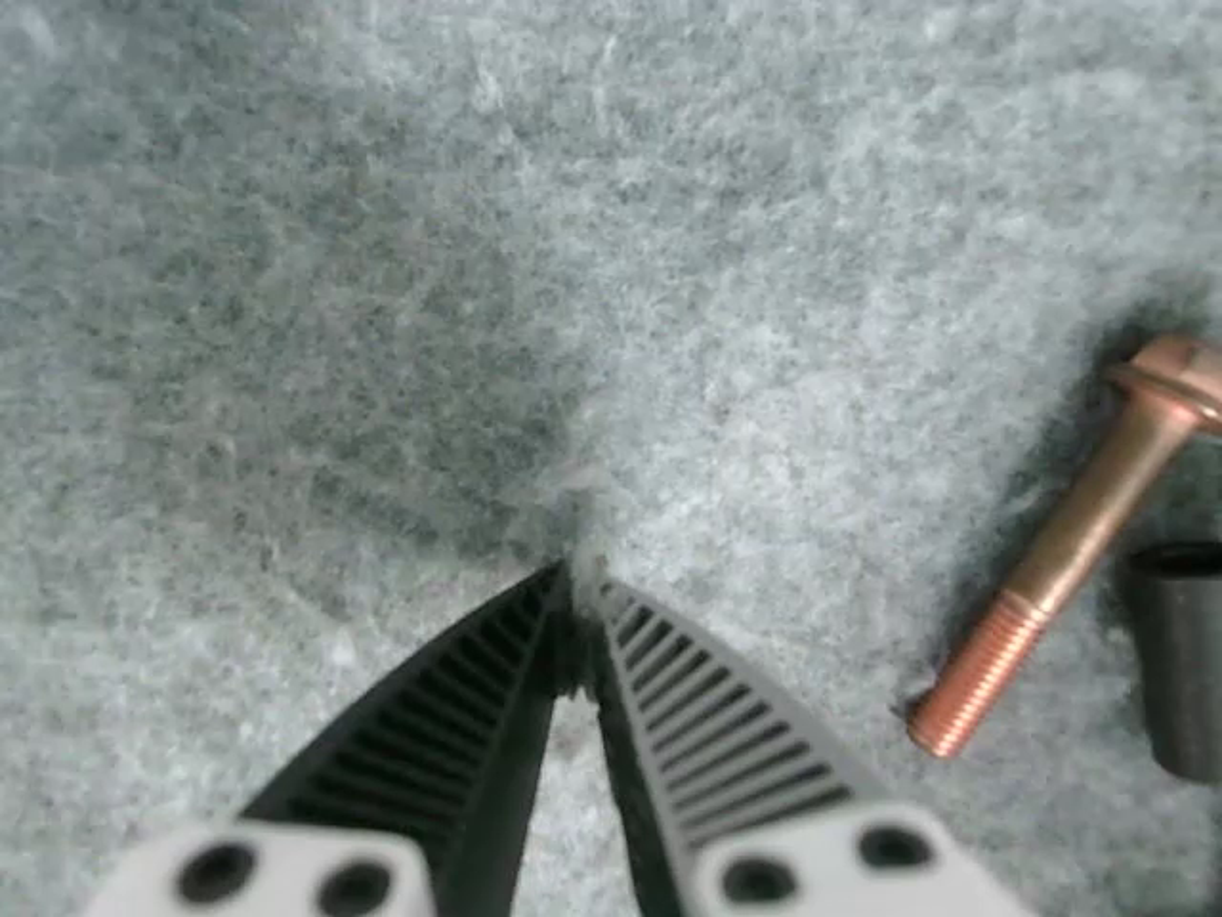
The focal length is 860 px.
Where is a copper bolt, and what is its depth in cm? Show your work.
Location: (1068, 554)
Edge pixels: (917, 701), (1212, 346)
Size in the image = √((1212 - 917)² + (701 - 346)²) = 462 px
Physical size ≈ 7.1 cm
Distance from the camera = focal length × physical size / size in the image = 860 × 7.1 / 462 = 13.2 cm
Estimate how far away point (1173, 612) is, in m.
0.132
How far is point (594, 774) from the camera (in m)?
0.146
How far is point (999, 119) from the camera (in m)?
0.130
